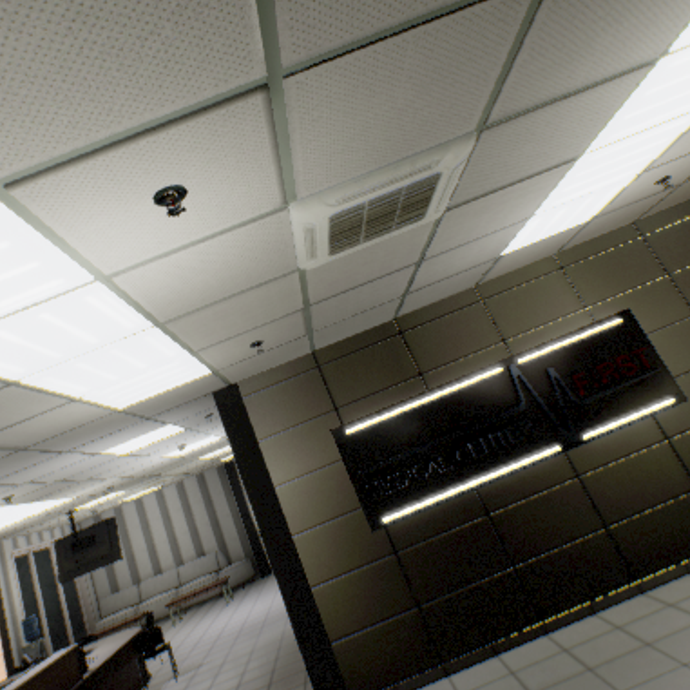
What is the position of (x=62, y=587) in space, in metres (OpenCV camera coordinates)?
(-7.65, 6.38, 15.79)

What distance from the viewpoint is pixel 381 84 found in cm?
211

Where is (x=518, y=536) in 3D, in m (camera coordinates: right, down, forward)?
(1.66, 1.83, 6.44)

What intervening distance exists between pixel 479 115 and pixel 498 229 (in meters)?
2.26

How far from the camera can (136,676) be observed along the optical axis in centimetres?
1015

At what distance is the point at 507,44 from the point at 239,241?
153 cm

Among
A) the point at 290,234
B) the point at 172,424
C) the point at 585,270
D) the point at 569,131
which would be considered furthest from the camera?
the point at 172,424

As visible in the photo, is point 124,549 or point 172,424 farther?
point 124,549

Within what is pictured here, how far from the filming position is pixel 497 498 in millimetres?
6501

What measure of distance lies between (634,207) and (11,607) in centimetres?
1434

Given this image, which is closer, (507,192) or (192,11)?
(192,11)

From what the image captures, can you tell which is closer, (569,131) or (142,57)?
(142,57)

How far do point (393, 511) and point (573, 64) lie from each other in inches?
189

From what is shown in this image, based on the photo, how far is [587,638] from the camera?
19.2ft

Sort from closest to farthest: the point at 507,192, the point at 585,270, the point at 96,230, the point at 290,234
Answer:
1. the point at 96,230
2. the point at 290,234
3. the point at 507,192
4. the point at 585,270

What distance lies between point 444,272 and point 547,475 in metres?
2.46

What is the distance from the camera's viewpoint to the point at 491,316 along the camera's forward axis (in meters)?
6.85

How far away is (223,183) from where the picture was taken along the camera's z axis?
231 cm

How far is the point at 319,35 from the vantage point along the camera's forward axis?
169cm

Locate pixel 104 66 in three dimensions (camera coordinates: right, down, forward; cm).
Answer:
(-66, -77, 142)

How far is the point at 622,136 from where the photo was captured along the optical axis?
155 inches

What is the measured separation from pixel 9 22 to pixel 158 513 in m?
18.3

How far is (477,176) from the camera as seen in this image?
3.50 metres
